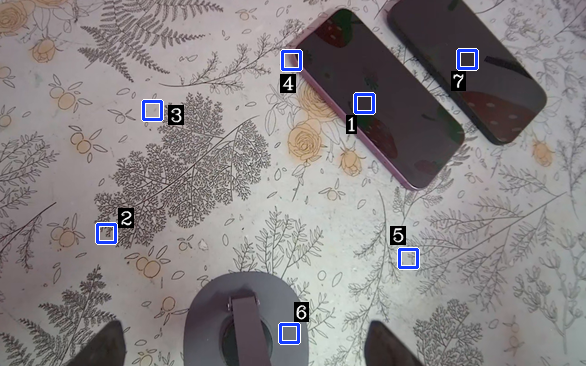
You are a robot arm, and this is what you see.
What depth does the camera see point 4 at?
~245 millimetres
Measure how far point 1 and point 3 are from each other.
~160 millimetres
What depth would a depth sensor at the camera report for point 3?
~211 millimetres
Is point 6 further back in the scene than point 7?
Nope
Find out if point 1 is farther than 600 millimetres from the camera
Nope
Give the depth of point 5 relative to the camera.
~241 millimetres
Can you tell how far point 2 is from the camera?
~192 millimetres
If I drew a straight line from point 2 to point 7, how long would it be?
~306 millimetres
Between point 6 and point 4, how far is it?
~187 millimetres
